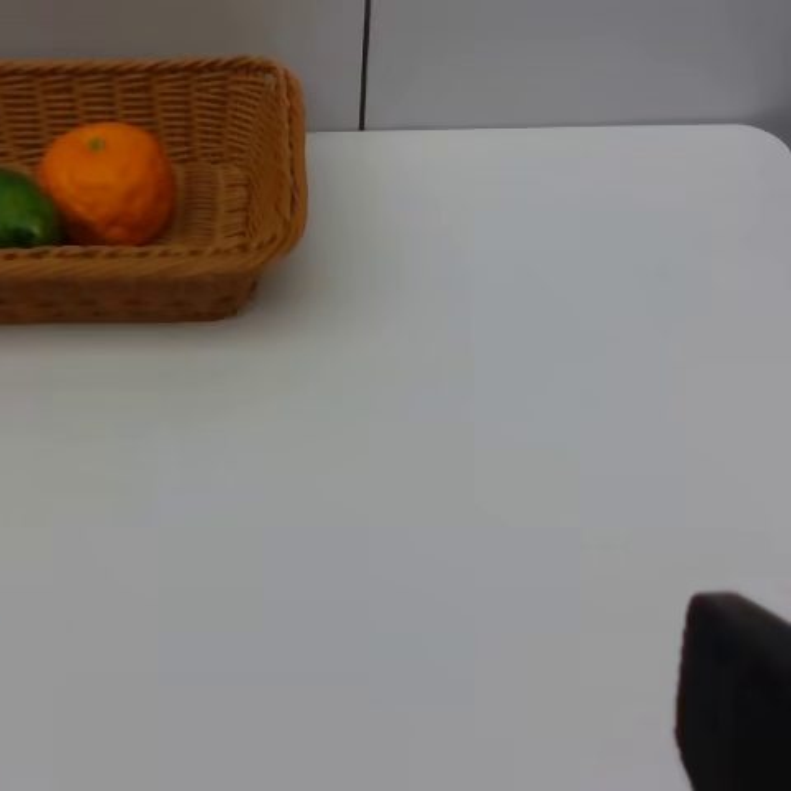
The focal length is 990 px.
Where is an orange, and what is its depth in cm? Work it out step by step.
Position in the image: (107, 182)
Endpoints: (42, 183), (173, 183)
Apparent span = 173 − 42 = 131 px
True span ≈ 7.5 cm
Depth = focal length × true span ÷ apparent span = 990 × 7.5 ÷ 131 = 56.7 cm
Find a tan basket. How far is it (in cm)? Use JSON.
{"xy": [224, 116], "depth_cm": 63.5}
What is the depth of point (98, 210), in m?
0.547
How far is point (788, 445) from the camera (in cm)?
48.3
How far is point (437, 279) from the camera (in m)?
0.576
